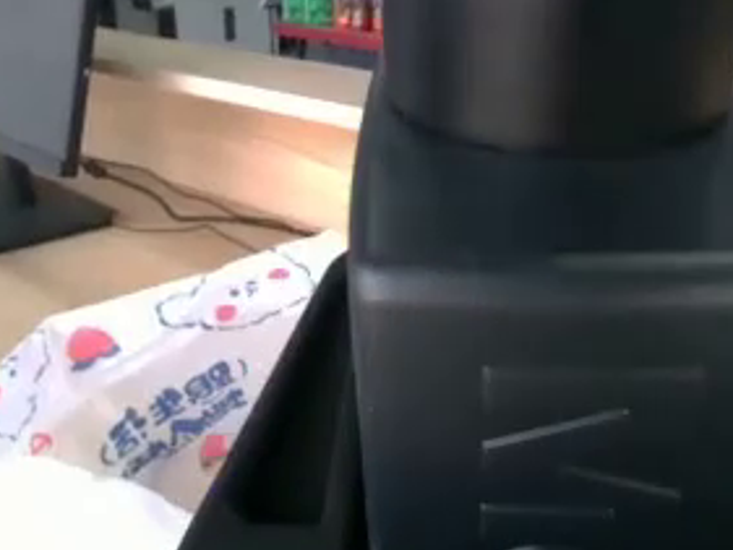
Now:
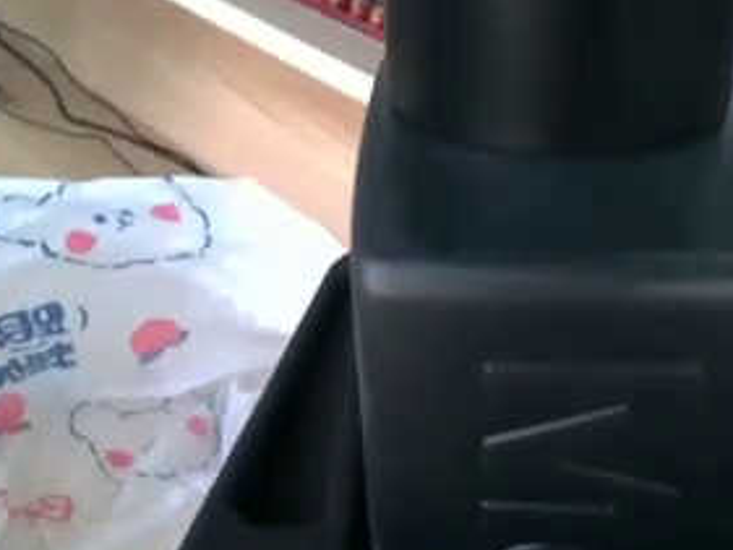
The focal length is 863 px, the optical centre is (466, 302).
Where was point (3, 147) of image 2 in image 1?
[147, 258]
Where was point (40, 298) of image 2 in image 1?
[210, 361]
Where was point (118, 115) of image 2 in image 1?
[215, 204]
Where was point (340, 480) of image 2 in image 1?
on the gripper
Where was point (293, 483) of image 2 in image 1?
on the gripper
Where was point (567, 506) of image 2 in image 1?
on the gripper
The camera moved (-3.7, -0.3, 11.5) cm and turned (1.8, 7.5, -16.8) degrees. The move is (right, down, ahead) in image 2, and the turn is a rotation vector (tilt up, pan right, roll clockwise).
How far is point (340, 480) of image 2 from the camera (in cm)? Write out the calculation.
Same point in image 1: it moves with the camera, so can't triangulate
Estimated depth ≈ 8.4 cm
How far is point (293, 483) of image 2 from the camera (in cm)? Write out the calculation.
Same point in image 1: it moves with the camera, so can't triangulate
Estimated depth ≈ 8.5 cm
